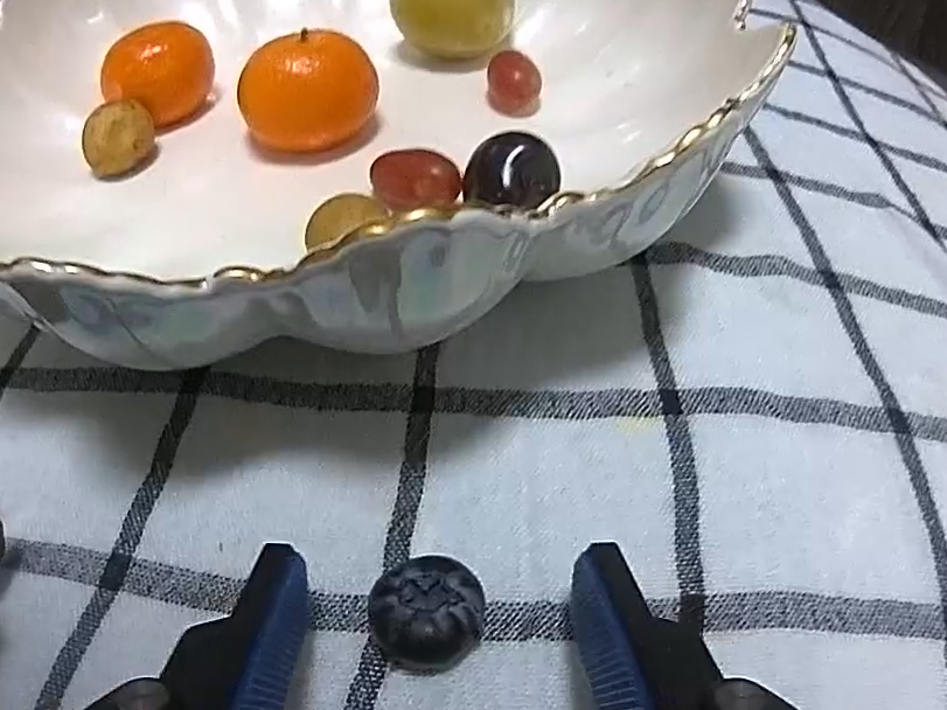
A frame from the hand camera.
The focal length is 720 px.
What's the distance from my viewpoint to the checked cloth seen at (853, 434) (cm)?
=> Approximately 15.3cm
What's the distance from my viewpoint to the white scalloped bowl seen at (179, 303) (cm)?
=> Approximately 11.4cm
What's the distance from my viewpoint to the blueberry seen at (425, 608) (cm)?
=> Approximately 12.2cm
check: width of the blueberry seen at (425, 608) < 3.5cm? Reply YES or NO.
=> YES
